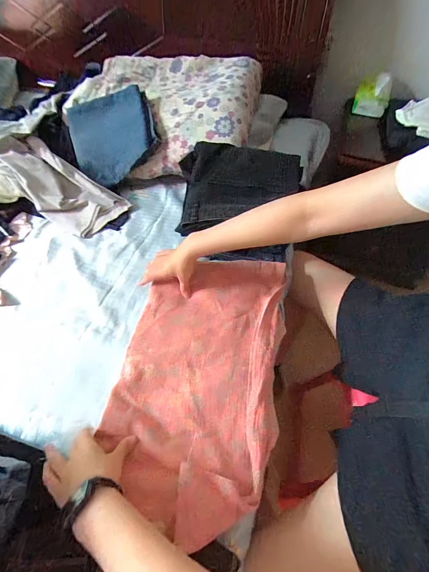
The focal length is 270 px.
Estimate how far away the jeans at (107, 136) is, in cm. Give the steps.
Edge pixels: (92, 99), (121, 182)
Real size ≈ 23.9 cm
Size in pixels = √((121 − 92)² + (182 − 99)²) = 88 px
Distance from the camera = focal length × real size / size in pixels = 270 × 23.9 / 88 = 73.3 cm
